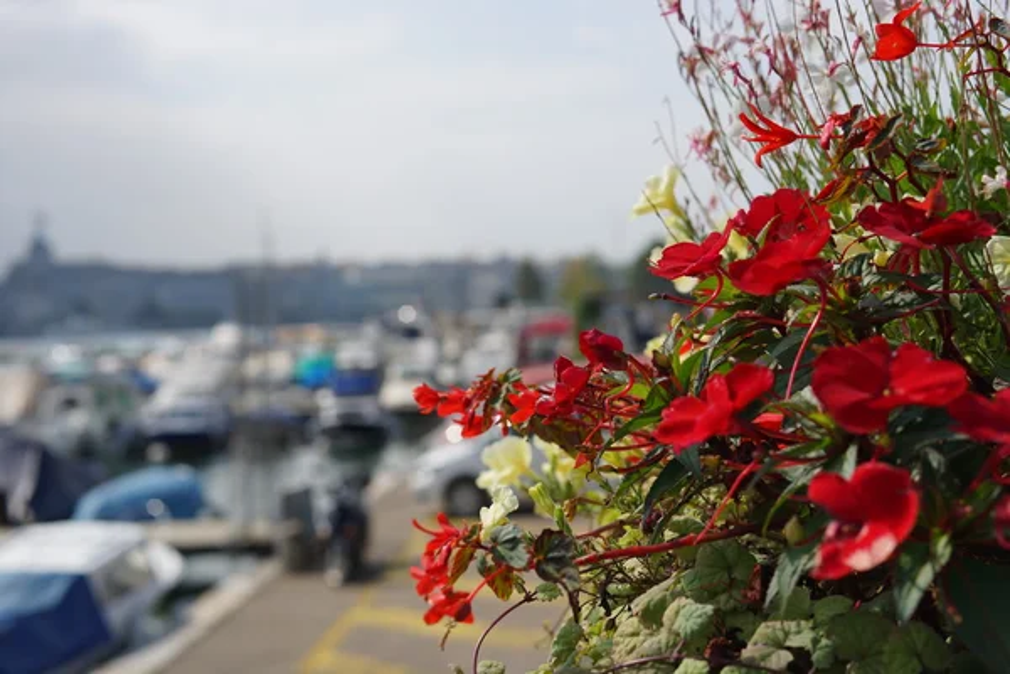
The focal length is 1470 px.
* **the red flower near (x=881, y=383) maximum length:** 5.8 centimeters.
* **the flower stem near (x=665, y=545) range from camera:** 59.9 centimeters.
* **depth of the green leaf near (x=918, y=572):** 55.5 centimeters.
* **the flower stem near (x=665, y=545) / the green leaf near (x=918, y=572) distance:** 10.1 centimeters.
